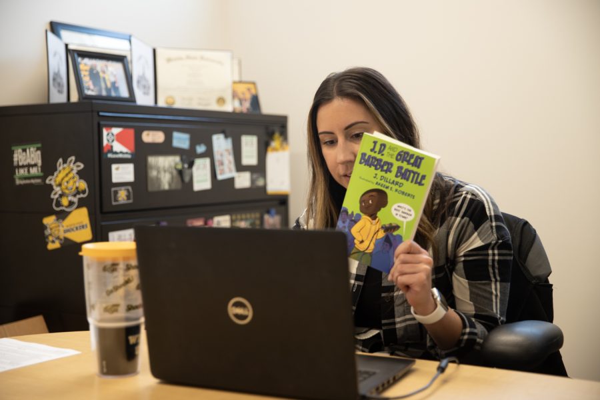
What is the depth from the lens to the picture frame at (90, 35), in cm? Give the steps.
Opposite edges: (50, 30), (130, 44)
Physical size parallel to the image plane ~ 36.5 cm
Size in pixels = sqrt((130 - 50)**2 + (44 - 30)**2) = 81 px
Focal length ~ 640 px
Distance from the camera = focal length * physical size / size in pixels = 640 * 36.5 / 81 = 288.4 cm
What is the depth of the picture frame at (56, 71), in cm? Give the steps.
Opposite edges: (55, 35), (58, 102)
Physical size parallel to the image plane ~ 28.2 cm
Size in pixels = sqrt((58 - 55)**2 + (102 - 35)**2) = 67 px
Distance from the camera = focal length * physical size / size in pixels = 640 * 28.2 / 67 = 269.4 cm
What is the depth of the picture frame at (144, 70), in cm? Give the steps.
Opposite edges: (141, 40), (143, 105)
Physical size parallel to the image plane ~ 29.3 cm
Size in pixels = sqrt((143 - 141)**2 + (105 - 40)**2) = 65 px
Distance from the camera = focal length * physical size / size in pixels = 640 * 29.3 / 65 = 288.5 cm
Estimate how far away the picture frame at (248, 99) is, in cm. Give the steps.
Opposite edges: (246, 81), (246, 112)
Physical size parallel to the image plane ~ 16.9 cm
Size in pixels = 112 - 81 = 31 px
Distance from the camera = focal length * physical size / size in pixels = 640 * 16.9 / 31 = 348.9 cm
